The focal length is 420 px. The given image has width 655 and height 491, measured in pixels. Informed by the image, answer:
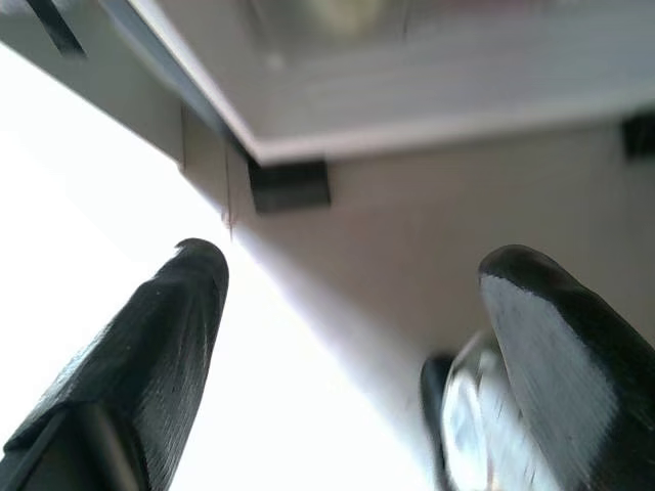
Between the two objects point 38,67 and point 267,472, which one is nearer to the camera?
point 38,67

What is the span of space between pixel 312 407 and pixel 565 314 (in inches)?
22.37

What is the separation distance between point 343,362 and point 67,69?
1.571ft

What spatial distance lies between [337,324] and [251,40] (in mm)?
391

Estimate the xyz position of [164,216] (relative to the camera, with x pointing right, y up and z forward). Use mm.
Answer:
(-270, 46, 670)

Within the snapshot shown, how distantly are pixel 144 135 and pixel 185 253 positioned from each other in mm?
521

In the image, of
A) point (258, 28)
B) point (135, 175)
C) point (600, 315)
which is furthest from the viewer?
point (135, 175)

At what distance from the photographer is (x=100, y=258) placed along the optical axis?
26.66 inches

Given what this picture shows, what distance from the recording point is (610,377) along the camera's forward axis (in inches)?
2.35

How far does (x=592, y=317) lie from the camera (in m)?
0.067

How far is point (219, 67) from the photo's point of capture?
405 mm

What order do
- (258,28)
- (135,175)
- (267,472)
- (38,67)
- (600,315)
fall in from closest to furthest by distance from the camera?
(600,315) → (38,67) → (258,28) → (267,472) → (135,175)

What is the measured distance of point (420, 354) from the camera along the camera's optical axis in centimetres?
58.4

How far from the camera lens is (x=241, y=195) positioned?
2.149 feet

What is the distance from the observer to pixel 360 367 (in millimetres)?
590

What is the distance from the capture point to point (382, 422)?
0.574 metres

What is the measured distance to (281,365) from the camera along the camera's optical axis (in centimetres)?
60.7

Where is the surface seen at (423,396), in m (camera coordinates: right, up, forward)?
(0.125, -0.208, 0.568)

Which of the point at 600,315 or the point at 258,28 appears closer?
the point at 600,315

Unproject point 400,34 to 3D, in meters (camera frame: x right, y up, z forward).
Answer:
(0.089, 0.270, 0.531)

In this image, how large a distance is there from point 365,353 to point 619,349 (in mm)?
550

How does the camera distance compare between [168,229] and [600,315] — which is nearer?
[600,315]

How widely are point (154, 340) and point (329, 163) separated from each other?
58.4 centimetres
